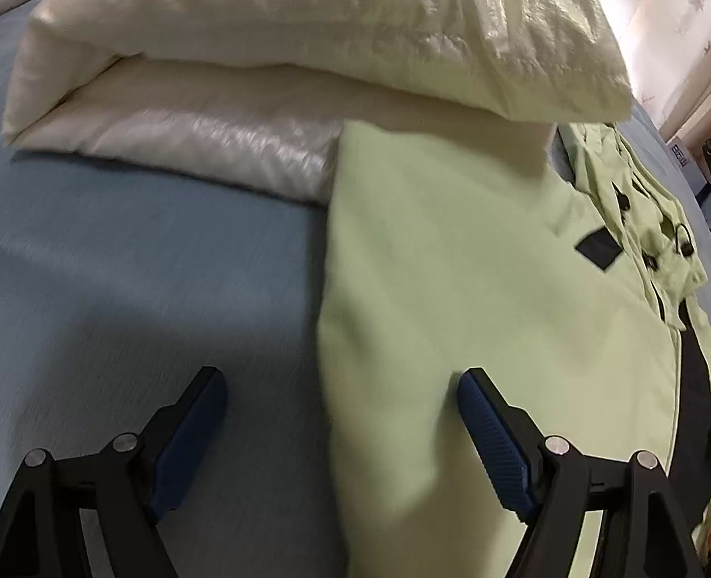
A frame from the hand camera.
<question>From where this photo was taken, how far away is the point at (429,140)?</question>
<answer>about 12.2 centimetres</answer>
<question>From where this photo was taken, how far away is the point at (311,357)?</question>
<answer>about 11.6 centimetres</answer>
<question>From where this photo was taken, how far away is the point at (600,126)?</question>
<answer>about 29.8 centimetres</answer>
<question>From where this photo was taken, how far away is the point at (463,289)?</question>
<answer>about 12.1 centimetres</answer>
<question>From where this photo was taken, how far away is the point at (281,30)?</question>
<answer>about 7.7 centimetres</answer>
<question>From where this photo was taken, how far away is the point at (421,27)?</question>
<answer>about 7.7 centimetres</answer>
